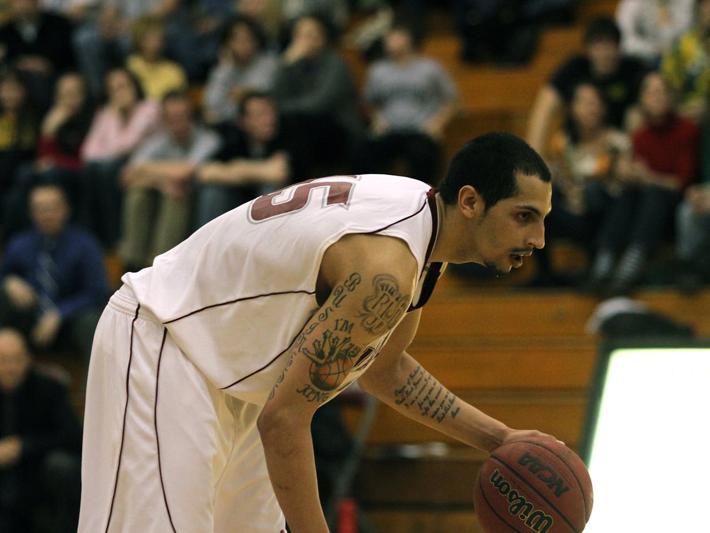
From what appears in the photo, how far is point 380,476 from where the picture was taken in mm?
15635

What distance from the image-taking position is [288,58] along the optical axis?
1953 centimetres

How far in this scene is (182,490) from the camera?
20.4 ft

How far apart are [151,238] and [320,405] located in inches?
517

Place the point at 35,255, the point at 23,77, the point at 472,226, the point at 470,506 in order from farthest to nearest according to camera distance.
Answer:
1. the point at 23,77
2. the point at 35,255
3. the point at 470,506
4. the point at 472,226

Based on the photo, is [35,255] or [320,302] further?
[35,255]

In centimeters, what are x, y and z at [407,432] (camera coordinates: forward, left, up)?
(1580, -39, -123)

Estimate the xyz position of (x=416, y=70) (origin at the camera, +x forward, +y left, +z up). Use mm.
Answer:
(18833, -544, 1725)

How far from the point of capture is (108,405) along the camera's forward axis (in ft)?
21.4

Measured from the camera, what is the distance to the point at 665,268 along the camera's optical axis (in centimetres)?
1545

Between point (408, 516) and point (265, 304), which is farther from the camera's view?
point (408, 516)

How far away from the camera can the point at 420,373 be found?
24.0 feet

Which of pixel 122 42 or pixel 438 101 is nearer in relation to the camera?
pixel 438 101

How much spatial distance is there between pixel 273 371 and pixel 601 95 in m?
10.7

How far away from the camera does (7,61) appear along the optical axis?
75.1 feet

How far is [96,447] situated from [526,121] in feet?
44.8

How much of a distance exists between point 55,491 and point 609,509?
5.42 m

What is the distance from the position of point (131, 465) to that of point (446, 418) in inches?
51.7

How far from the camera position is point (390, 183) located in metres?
6.38

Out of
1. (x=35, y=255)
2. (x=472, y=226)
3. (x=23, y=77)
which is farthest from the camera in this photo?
(x=23, y=77)

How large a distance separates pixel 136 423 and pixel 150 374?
16 cm

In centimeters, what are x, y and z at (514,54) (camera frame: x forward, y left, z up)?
(2073, -154, 206)

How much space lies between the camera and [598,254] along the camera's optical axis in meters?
15.9
